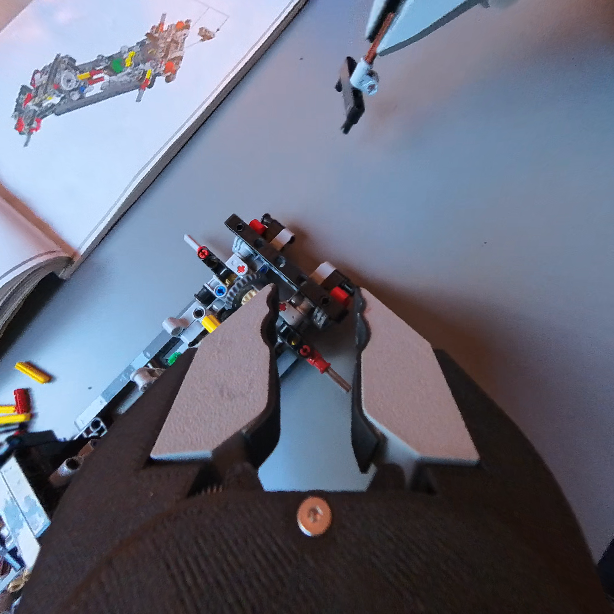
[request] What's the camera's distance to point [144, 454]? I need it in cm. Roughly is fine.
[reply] 6
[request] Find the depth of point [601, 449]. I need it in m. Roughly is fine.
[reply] 0.14
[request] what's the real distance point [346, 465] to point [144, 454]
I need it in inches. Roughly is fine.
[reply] 5
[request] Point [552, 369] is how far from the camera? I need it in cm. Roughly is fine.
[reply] 15
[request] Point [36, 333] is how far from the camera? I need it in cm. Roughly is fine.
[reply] 19
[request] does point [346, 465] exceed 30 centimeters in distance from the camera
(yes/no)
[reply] no
